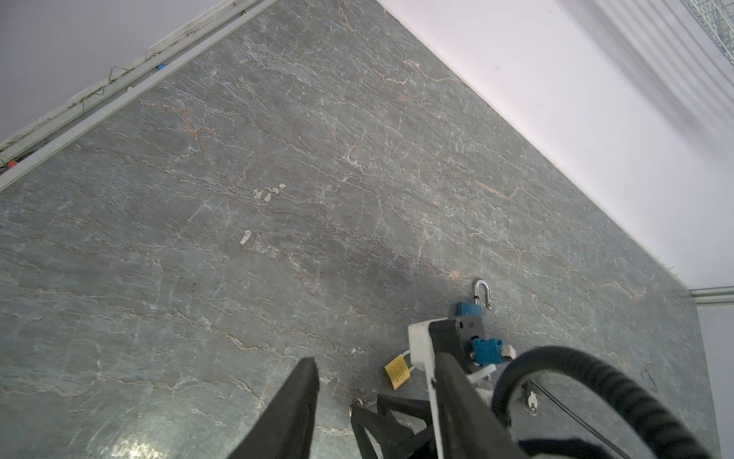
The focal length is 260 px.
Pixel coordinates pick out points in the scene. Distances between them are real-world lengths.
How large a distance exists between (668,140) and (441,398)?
69.6 centimetres

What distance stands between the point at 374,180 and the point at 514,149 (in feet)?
1.120

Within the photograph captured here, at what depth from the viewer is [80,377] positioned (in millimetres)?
195

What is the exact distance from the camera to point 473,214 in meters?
0.417

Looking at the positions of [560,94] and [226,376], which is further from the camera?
[560,94]

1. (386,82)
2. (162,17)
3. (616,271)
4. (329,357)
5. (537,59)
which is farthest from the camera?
(616,271)

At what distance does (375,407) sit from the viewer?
0.271 meters

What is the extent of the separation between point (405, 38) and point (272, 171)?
0.374 m

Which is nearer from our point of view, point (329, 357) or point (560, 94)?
point (329, 357)

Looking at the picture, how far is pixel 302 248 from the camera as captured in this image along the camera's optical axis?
11.43 inches

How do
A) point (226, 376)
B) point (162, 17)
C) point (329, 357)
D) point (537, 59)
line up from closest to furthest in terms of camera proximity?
point (226, 376)
point (329, 357)
point (162, 17)
point (537, 59)

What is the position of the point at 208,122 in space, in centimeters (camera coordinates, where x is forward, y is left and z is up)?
(29.1, 18.4, 10.9)

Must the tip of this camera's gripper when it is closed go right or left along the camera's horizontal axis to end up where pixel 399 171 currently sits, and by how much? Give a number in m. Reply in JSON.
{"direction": "right", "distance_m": 0.042}

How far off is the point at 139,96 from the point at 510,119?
61.2cm

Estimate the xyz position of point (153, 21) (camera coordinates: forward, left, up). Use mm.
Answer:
(280, 239, 209)

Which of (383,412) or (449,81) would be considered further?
(449,81)

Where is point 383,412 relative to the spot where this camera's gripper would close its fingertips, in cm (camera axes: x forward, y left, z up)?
(14.7, -1.1, -11.2)

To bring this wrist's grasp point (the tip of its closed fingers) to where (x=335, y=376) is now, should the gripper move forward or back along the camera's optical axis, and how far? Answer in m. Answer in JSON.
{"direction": "forward", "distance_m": 0.171}

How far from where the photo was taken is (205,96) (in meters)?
0.298

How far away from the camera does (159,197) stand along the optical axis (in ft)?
0.820

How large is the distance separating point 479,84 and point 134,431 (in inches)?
26.54

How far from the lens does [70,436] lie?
0.606 ft

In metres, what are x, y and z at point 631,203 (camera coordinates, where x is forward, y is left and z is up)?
(0.589, -0.595, 0.049)

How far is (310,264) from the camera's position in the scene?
28.9 cm

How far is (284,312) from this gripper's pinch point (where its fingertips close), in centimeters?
19.4

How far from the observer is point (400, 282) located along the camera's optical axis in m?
0.327

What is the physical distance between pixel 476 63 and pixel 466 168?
0.750 ft
